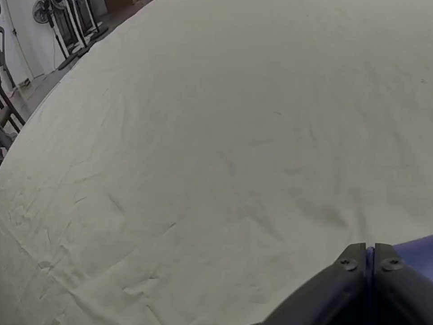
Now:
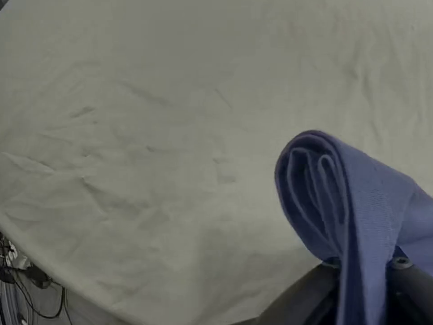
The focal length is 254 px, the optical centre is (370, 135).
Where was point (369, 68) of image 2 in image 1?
[357, 188]
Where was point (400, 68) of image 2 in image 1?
[412, 163]
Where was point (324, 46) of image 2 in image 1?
[278, 178]
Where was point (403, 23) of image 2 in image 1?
[403, 78]
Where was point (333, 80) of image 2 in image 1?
[296, 239]
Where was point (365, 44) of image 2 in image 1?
[346, 144]
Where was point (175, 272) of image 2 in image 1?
out of view
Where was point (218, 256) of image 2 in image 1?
out of view
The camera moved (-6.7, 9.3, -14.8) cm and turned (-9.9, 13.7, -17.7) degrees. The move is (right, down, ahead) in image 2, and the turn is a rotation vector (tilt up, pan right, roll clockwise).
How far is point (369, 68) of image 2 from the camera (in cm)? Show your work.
Same point in image 1: (357, 188)
Lens distortion: small
With the camera's turn undone = (357, 188) rotated by (9.9, -13.7, 17.7) degrees = (286, 129)
Shift in x = 286 - 369 = -83 px
Pixels from centre = 286 - 370 = -84 px
Depth = (focal length × move right - pixels from centre × move ahead) / shift = (254 × (-6.7) - (-84) × (-14.8)) / (-83) = (-1701.8 - 1243.2) / (-83) = -2945 / (-83) = 35.5 cm
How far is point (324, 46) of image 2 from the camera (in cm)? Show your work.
Same point in image 1: (278, 178)
Lens distortion: too large to triangulate
Depth by eye ≈ 33.6 cm
